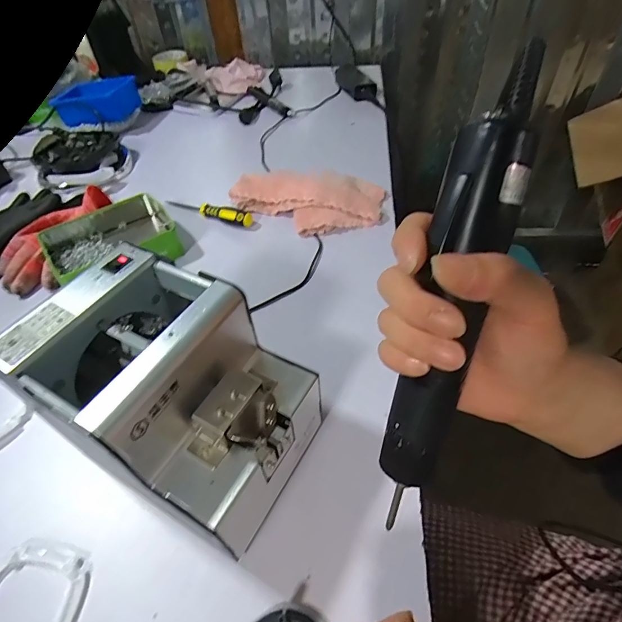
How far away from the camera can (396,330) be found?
0.215 metres

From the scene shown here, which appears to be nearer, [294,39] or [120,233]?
[120,233]

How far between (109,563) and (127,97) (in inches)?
30.32

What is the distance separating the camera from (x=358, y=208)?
1.804ft

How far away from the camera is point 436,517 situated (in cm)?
46.7

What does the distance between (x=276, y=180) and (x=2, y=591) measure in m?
0.516

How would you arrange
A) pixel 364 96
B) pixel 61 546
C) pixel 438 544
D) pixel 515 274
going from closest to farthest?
1. pixel 515 274
2. pixel 61 546
3. pixel 438 544
4. pixel 364 96

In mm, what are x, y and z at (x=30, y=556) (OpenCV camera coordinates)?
(-212, 185, 305)

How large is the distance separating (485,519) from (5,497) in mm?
494

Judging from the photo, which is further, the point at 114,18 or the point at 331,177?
the point at 114,18

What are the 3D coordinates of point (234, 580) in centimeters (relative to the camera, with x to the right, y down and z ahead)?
(-5.4, 19.1, 28.8)

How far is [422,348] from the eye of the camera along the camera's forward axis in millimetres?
205

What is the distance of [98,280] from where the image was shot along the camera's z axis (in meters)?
0.292

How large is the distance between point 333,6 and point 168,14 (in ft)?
1.341

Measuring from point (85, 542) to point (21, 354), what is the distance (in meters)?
0.162

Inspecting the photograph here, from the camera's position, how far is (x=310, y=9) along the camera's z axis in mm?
940

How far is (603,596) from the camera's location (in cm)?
34.2

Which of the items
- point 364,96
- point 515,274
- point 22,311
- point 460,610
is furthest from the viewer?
point 364,96

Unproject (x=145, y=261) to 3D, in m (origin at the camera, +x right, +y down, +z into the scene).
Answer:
(-0.126, -0.037, 0.308)

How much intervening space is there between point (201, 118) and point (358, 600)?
0.836 meters

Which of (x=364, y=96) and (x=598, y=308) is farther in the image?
(x=598, y=308)

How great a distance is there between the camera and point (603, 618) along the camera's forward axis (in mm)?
325

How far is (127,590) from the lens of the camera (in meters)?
0.288
